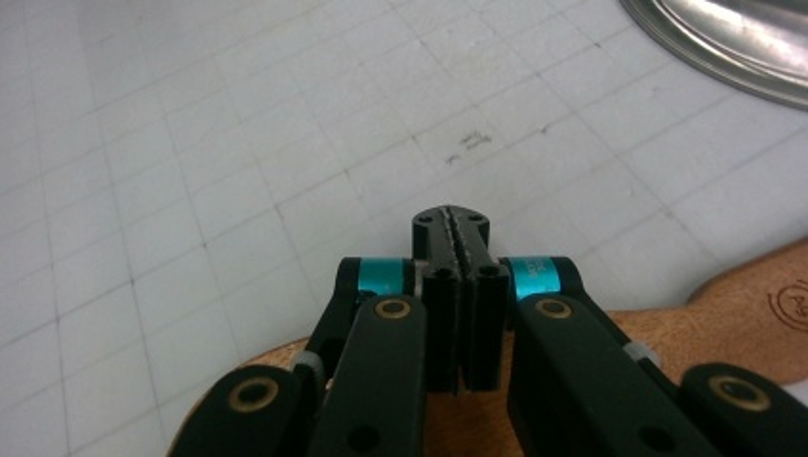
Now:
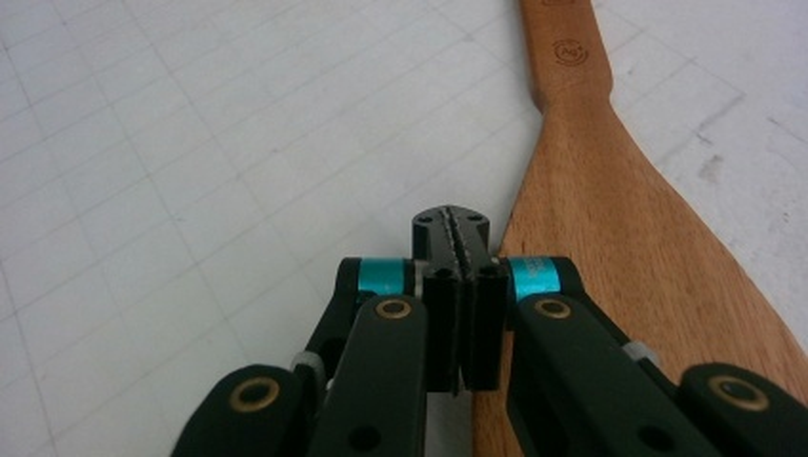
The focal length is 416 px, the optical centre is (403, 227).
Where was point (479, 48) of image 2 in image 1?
out of view
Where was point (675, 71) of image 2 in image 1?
out of view
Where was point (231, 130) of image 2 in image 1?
out of view
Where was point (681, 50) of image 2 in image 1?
out of view
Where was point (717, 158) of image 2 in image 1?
out of view
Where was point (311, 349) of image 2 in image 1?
on the gripper
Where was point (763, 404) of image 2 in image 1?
on the gripper
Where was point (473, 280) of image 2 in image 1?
on the gripper
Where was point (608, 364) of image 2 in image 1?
on the gripper
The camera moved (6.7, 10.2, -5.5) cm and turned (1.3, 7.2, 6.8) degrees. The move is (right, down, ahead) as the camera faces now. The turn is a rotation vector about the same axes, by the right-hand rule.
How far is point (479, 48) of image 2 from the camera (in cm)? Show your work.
Same point in image 1: out of view, so can't triangulate
Depth by eye ≈ 15.0 cm
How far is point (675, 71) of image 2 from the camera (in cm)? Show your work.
Same point in image 1: out of view, so can't triangulate
Depth by eye ≈ 13.9 cm
